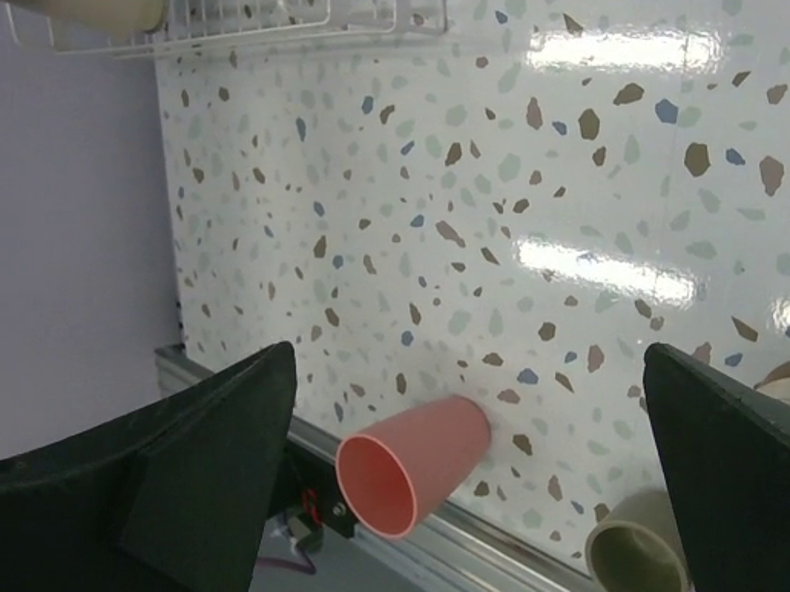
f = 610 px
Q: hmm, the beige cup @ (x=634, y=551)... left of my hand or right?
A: Right, as far as I can tell.
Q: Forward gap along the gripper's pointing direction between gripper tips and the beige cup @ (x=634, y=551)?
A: Roughly 3.9 centimetres.
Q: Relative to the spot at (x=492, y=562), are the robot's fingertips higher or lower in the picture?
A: In the picture, the robot's fingertips appear higher than the spot at (x=492, y=562).
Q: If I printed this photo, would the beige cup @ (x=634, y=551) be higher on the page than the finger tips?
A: No.
